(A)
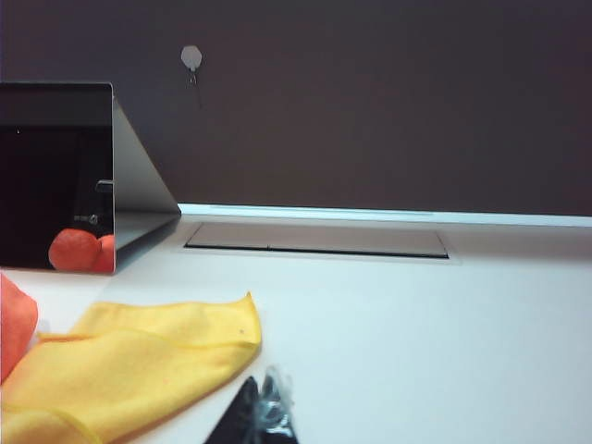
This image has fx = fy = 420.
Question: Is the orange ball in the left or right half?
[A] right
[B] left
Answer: [B] left

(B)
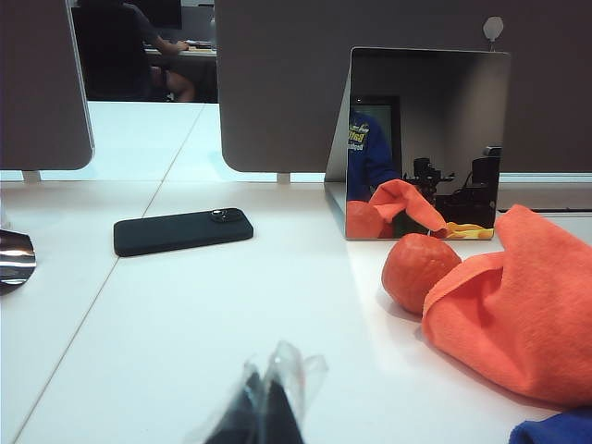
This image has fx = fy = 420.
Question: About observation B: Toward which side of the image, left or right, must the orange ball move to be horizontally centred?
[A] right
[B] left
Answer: [B] left

